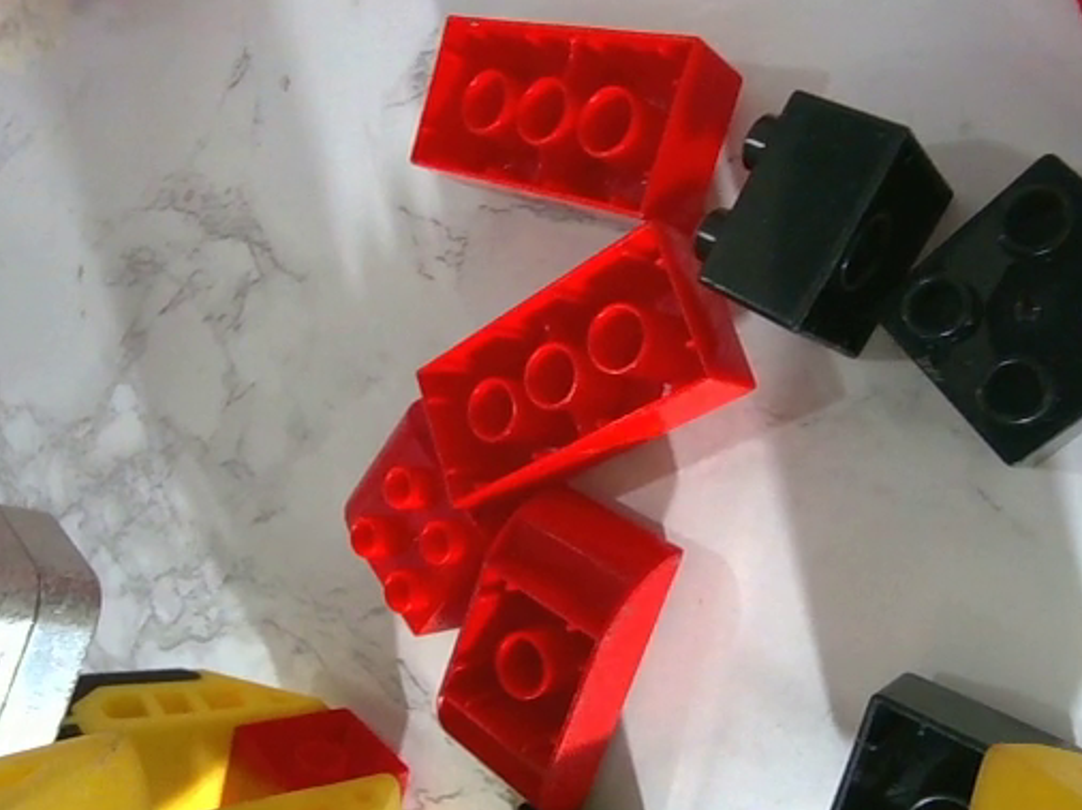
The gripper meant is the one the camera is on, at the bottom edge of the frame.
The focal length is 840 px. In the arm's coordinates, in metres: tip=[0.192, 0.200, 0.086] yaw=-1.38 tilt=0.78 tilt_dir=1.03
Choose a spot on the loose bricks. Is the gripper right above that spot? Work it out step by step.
Loose bricks: at (580, 368)
Spot straight below the gripper: (808, 678)
Gap right in the picture ~ -0.034 m
Gap up in the picture ~ 0.057 m
Picture right, in the arm's axes = (cos(yaw), sin(yaw)) = (cos(-1.38), sin(-1.38)) = (0.190, -0.982)
Picture up, in the arm's axes = (-sin(yaw), cos(yaw)) = (0.982, 0.190)
Move = gap right * picture right + gap up * picture up = -0.034 * (0.190, -0.982) + 0.057 * (0.982, 0.190) = (0.050, 0.044) m
Goal = tip + move = (0.192, 0.200) + (0.050, 0.044) = (0.242, 0.244) m
Length of the move = sqrt(0.050**2 + 0.044**2) = 0.067 m
Lined up (within 0.02 m)? 0.067 >= 0.02, so no
